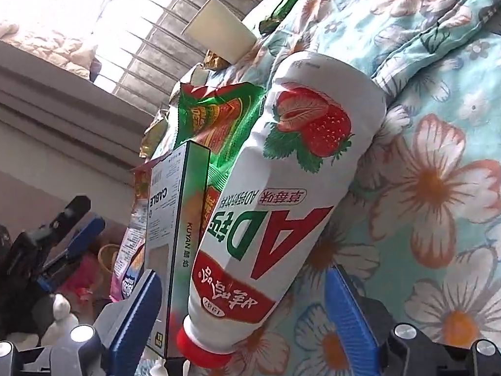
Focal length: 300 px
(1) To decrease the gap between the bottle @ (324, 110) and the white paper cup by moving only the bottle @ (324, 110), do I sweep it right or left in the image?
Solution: left
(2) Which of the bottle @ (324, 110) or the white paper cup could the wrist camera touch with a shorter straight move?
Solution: the bottle
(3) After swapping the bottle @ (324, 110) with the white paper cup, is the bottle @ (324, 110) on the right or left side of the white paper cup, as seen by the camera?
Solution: left
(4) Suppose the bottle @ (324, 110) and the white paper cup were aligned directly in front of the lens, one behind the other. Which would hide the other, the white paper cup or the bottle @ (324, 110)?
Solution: the bottle
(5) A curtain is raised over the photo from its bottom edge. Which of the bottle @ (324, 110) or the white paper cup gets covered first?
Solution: the bottle
